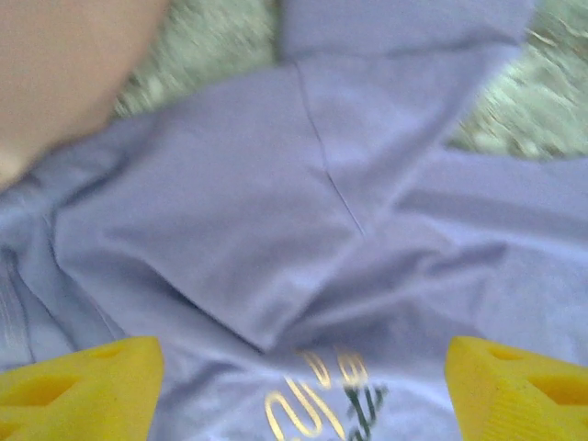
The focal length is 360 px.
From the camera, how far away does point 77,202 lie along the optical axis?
162 millimetres

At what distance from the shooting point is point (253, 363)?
0.662 ft

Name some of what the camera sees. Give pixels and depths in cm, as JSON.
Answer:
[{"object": "shirt", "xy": [230, 203], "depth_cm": 18.4}, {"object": "shorts", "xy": [64, 64], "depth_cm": 13.4}]

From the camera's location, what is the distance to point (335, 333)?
0.219 m

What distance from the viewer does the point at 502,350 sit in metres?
0.080

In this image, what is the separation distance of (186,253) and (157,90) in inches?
3.08

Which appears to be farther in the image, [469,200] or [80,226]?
[469,200]

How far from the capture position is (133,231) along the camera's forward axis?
17.2 cm

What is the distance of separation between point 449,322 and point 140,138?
223 millimetres

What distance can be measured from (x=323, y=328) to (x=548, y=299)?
0.188 m

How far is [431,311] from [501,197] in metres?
0.090

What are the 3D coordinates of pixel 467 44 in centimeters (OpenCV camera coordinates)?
(9.9, -10.4, 20.9)

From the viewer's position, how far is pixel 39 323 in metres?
0.166

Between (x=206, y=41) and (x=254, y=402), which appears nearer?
(x=206, y=41)

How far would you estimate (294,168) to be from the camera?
0.191 meters

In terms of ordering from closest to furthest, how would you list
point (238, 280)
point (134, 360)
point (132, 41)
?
point (134, 360), point (132, 41), point (238, 280)

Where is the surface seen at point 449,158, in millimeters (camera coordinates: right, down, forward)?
(93, -38, 221)

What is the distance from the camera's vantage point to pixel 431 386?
251mm
